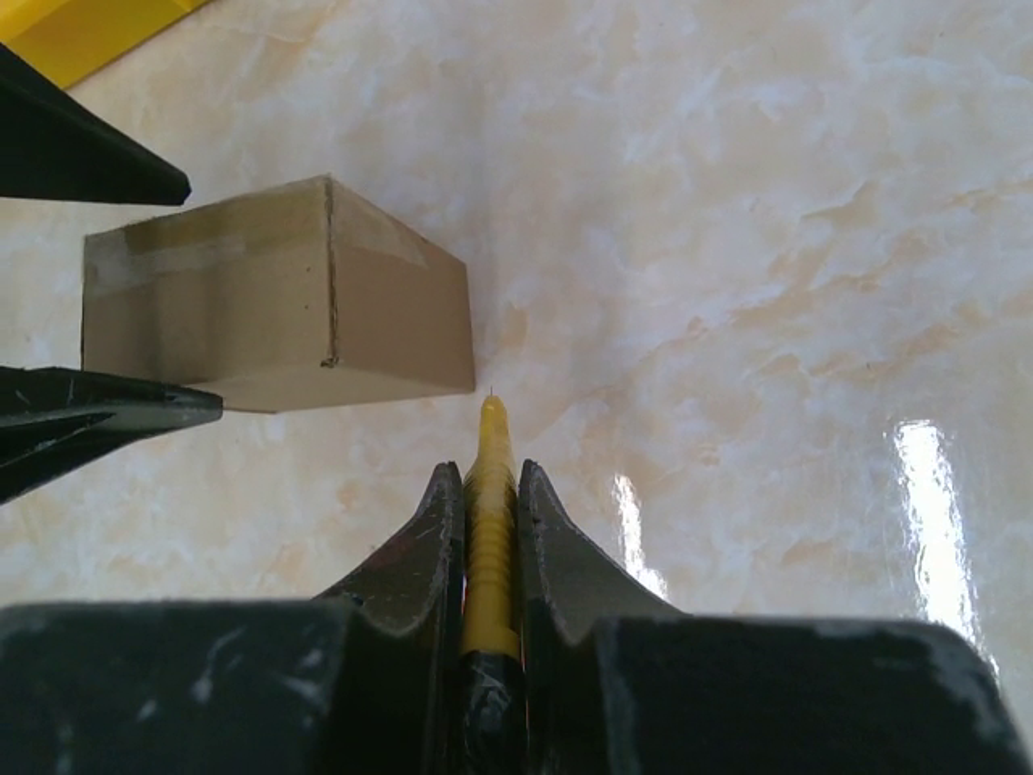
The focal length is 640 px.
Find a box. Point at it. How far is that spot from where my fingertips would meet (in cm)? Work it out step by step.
Where the fingertips would meet: at (500, 478), depth ≈ 14.9 cm
Box: at (288, 297), depth ≈ 19.6 cm
Forward = object depth - fingertip depth = 19.6 - 14.9 = 4.7 cm
Right of the fingertips ≈ -6.7 cm
Down from the fingertips ≈ -5.0 cm
Distance = √(forward² + right² + down²) = √(4.7² + (-6.7)² + (-5.0)²) = 9.6 cm
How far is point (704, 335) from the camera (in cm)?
25.1
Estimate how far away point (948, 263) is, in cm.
22.4
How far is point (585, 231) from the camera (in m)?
0.271
